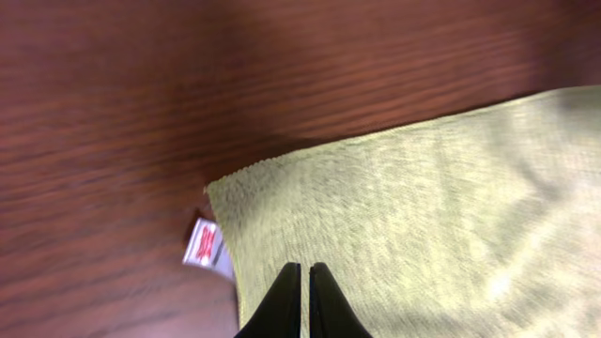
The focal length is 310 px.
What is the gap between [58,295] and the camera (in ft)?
0.451

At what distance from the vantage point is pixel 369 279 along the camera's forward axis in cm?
17.7

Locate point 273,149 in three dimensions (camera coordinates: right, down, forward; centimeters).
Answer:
(-1.6, -1.1, 16.8)

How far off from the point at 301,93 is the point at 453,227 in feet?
0.407

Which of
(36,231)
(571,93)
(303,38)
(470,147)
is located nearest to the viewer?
(36,231)

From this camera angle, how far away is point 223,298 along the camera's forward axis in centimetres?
15.6

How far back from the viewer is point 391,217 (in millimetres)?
180

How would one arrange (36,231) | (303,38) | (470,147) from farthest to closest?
(470,147), (303,38), (36,231)

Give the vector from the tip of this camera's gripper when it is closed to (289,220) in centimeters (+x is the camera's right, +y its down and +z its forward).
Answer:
(-0.6, -0.6, 7.3)

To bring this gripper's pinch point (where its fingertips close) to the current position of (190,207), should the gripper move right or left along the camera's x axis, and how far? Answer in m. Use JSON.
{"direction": "left", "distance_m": 0.056}

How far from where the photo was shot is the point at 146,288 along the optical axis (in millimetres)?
147

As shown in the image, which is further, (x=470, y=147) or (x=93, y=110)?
(x=470, y=147)

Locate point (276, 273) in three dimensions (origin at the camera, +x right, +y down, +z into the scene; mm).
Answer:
(-14, 56, 164)

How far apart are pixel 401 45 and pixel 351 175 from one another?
91mm

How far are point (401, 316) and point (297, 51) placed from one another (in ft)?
0.555

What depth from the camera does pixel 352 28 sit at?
0.609ft

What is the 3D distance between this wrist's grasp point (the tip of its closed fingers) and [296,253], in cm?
7.3

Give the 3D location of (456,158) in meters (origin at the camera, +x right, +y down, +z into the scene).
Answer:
(0.101, -0.007, 0.199)

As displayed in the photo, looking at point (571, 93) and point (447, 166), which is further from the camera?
point (571, 93)

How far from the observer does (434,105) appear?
0.651ft

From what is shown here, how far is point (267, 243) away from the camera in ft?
0.537

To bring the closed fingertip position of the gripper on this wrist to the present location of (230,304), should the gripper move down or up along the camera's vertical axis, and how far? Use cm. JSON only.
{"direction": "down", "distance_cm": 3.6}

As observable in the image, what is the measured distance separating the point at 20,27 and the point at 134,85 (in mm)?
53

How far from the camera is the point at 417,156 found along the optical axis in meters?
0.189

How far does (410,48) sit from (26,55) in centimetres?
20.7

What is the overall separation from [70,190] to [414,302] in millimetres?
195

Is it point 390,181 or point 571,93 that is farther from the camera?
point 571,93
